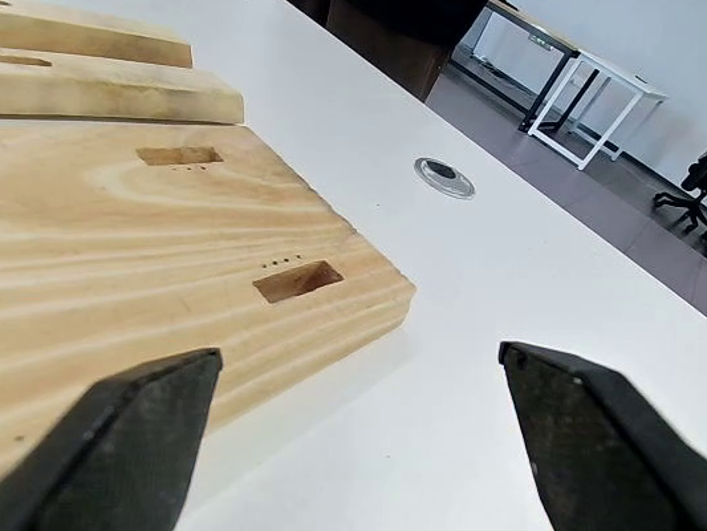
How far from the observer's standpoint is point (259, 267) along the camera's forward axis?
0.177 m

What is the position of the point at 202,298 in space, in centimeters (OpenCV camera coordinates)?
(-5.7, 1.3, 15.4)

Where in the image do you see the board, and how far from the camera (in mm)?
(113, 240), 162 mm

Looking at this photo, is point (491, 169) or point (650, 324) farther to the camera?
point (491, 169)

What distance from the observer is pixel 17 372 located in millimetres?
116

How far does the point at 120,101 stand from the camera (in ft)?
0.776

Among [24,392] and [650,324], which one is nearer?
[24,392]

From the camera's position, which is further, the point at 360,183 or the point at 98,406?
the point at 360,183

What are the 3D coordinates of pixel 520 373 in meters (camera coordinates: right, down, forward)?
(0.038, 0.024, 0.087)

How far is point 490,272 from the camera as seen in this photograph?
0.295 metres

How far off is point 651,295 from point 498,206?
0.534 ft

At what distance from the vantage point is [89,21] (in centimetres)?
26.6

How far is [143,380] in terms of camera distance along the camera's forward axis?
0.071m

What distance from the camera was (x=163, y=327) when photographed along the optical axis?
0.457 feet

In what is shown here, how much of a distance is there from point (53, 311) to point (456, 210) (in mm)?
293

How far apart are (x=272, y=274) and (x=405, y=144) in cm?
28.9

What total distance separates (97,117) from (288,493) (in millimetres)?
220

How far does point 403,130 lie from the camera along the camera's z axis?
17.61 inches
